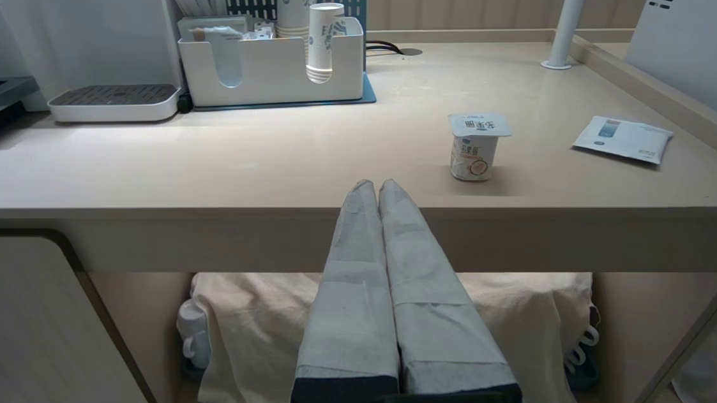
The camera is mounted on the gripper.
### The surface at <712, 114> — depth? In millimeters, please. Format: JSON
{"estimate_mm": 582}

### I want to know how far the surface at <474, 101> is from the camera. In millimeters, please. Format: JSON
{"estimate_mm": 698}

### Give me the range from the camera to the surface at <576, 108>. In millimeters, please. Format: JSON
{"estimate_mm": 669}

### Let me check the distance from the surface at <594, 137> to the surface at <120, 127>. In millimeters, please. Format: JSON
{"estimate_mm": 671}

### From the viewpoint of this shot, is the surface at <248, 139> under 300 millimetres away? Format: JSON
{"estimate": false}

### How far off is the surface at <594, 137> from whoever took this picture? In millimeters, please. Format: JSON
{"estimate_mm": 570}

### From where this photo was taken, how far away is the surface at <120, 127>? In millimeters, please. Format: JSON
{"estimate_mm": 611}

